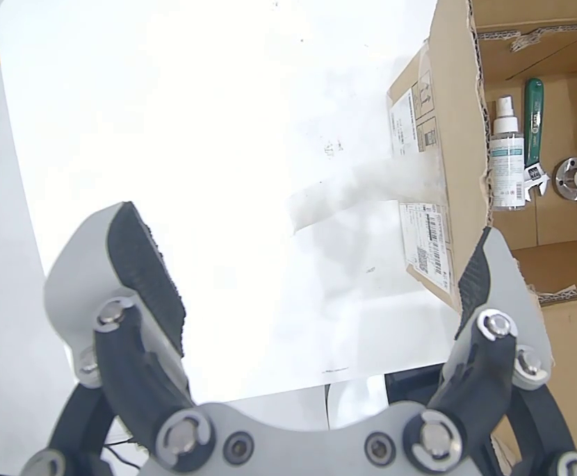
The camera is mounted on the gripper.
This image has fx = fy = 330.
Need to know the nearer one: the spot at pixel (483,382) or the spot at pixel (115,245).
spot at pixel (483,382)
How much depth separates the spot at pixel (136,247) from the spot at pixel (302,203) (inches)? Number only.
12.8
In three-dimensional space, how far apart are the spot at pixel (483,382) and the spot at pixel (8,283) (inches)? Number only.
56.0
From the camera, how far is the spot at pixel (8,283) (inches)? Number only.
44.0
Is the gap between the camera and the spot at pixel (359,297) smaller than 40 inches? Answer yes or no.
Yes
